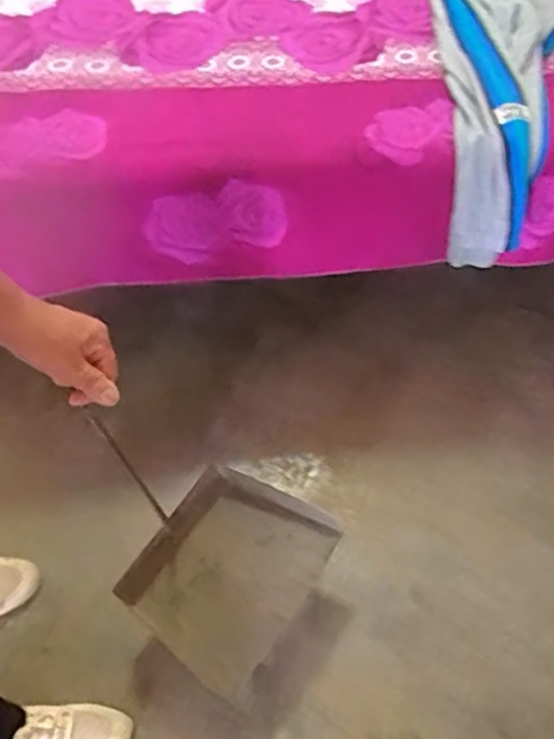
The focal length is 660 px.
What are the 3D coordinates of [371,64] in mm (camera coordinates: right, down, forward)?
(170, -539, 1145)

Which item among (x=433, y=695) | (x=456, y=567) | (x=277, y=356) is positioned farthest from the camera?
(x=277, y=356)

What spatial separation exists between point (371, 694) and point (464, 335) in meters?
0.72

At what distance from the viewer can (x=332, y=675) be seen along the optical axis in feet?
3.49

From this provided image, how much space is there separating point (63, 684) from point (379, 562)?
53.7cm

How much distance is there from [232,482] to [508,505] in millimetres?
515

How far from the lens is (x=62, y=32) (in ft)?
4.09

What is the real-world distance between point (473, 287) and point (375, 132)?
0.51 meters

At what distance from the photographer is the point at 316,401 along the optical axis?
1.38m

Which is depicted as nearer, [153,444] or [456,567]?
[456,567]

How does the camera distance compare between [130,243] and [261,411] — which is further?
[261,411]

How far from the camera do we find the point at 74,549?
4.144 feet

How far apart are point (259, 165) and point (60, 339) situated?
56.9 centimetres

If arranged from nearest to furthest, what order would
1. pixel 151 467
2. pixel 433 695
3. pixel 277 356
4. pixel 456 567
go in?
1. pixel 433 695
2. pixel 456 567
3. pixel 151 467
4. pixel 277 356

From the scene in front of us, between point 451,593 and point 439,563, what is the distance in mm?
55

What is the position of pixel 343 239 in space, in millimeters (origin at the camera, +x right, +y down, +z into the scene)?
(120, -229, 1150)

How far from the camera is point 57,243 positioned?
44.03 inches

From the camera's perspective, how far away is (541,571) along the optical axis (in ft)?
3.68

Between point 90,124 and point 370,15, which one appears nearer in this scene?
point 90,124

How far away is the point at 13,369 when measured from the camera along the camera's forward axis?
1.46 m

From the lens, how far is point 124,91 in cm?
113.0

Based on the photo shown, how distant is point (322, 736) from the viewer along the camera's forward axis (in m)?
1.03

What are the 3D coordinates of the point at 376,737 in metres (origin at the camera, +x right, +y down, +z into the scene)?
(0.156, 0.562, 1.020)
